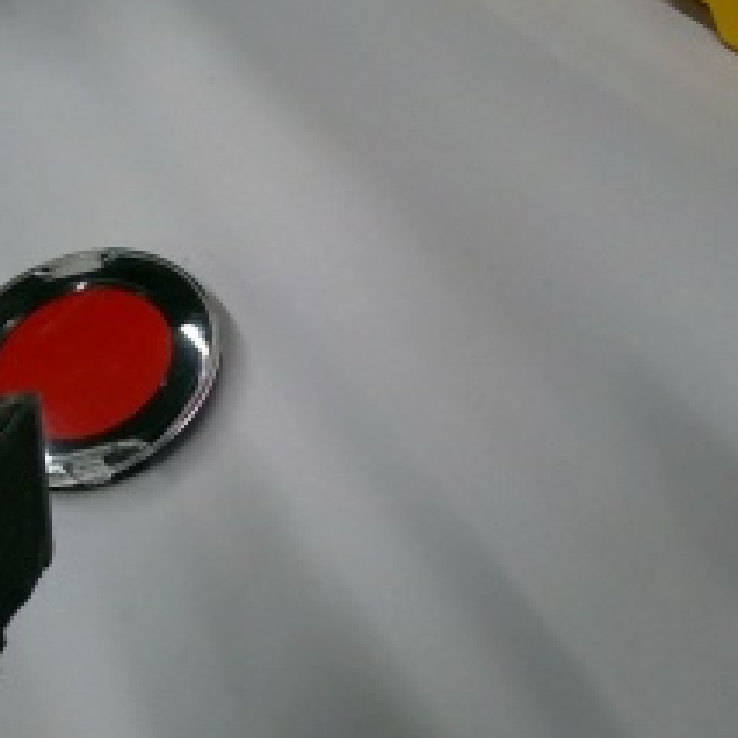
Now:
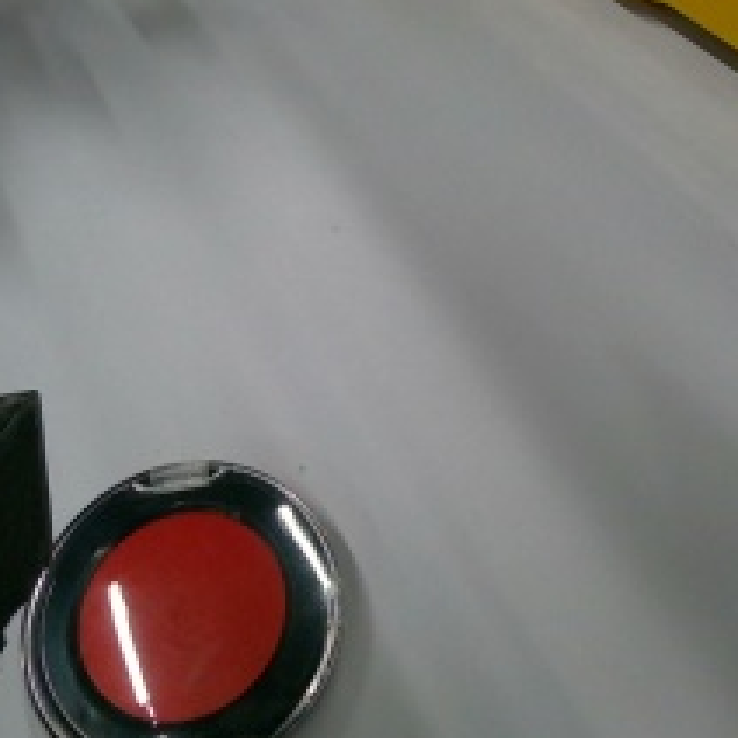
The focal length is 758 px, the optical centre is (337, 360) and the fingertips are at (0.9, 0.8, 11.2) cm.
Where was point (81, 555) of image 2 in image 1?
out of view
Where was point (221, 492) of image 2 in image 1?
[118, 272]
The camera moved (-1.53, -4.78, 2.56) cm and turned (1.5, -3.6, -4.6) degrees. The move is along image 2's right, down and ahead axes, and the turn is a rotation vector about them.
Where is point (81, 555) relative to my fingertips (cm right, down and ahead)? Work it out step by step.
Same point in image 1: out of view, so can't triangulate
Depth by eye ~ 15.1 cm
Right of the camera = (x - centre x) * depth / focal length = (81 - 337) * 15.1 / 758 = -5.1 cm
Down from the camera = (y - centre y) * depth / focal length = (555 - 360) * 15.1 / 758 = 3.9 cm
From the fingertips = (right, down, depth) - fingertips = (-5.1, 3.9, 15.1) - (0.9, 0.8, 11.2) = (-6.0, 3.1, 3.9) cm
Between the fingers? no
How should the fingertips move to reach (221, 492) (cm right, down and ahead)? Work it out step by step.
Same point in image 1: (118, 272)
Lens distortion: small
Corrected for the turn = (118, 272) rotated by (-1.5, 3.6, 4.6) degrees = (176, 278)
Disparity in y = 278 - 492 = -214 px
Pixels from centre = 278 - 360 = -82 px
Depth = (focal length * move down - pixels from centre * move ahead) / disparity = (758 * (-4.78) - (-82) * 2.56) / (-214) = (-3623.24 - (-209.92)) / (-214) = -3413.32 / (-214) = 16.0 cm
Right of the camera = (x - centre x) * depth / focal length = (221 - 337) * 16.0 / 758 = -2.4 cm
Down from the camera = (y - centre y) * depth / focal length = (492 - 360) * 16.0 / 758 = 2.8 cm
From the fingertips = (right, down, depth) - fingertips = (-2.4, 2.8, 16.0) - (0.9, 0.8, 11.2) = (-3.3, 2.0, 4.8) cm
Between the fingers? no
